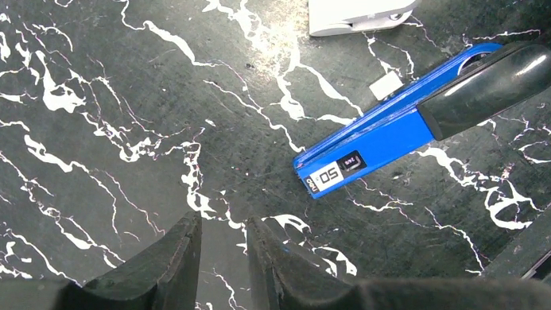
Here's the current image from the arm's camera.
how far forward must the claw go to be level with the blue stapler
Answer in cm.
7.0 cm.
You're trying to reach the blue stapler. Move left or right?
Right.
